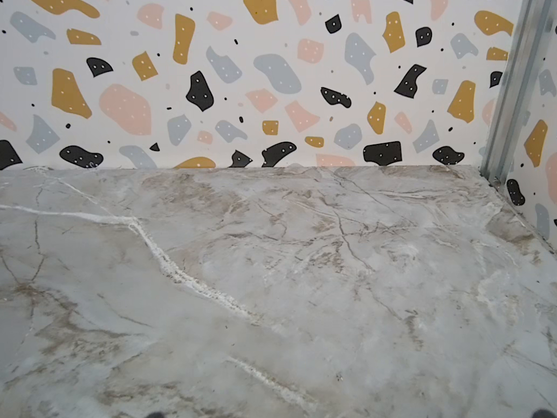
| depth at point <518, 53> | 0.411 meters |
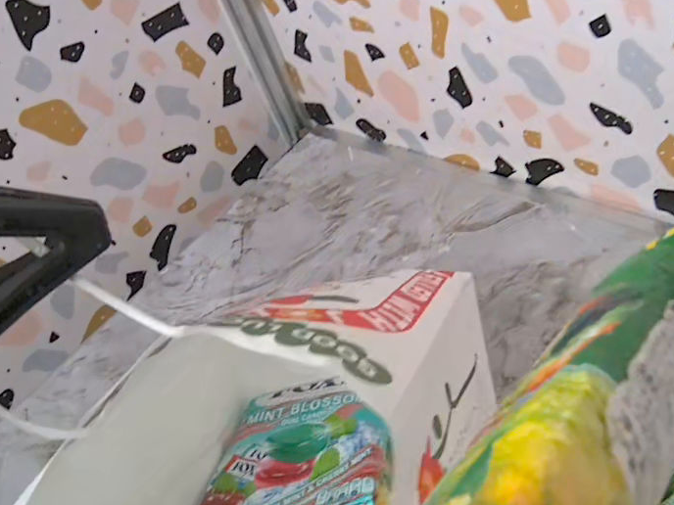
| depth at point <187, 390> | 0.445 meters |
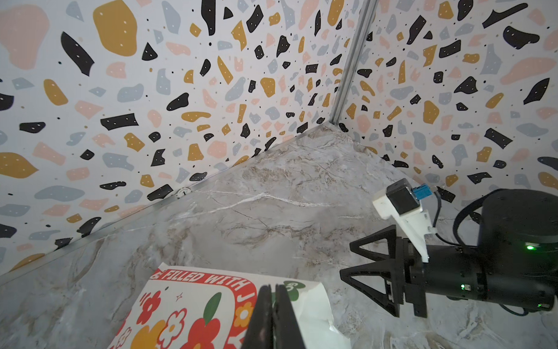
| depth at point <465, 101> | 0.541 meters |
